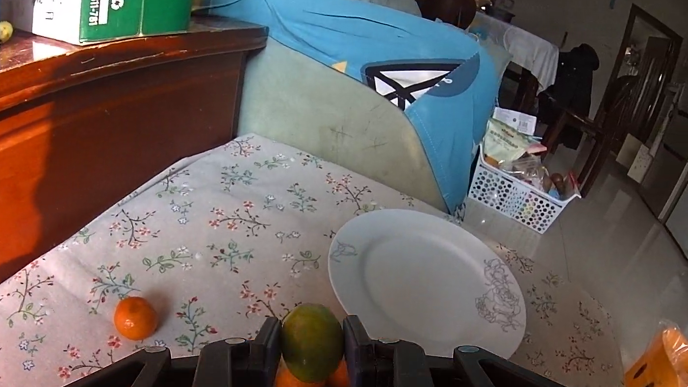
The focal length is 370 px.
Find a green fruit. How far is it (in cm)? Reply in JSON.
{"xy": [313, 339], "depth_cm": 12.9}
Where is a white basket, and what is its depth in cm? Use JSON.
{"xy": [493, 187], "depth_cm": 119.7}
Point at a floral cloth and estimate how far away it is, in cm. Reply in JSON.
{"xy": [226, 240], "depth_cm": 33.8}
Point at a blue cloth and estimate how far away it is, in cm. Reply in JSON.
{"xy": [376, 40], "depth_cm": 37.7}
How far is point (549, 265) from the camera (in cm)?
104.3
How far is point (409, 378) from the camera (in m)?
0.081
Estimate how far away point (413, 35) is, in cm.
35.7
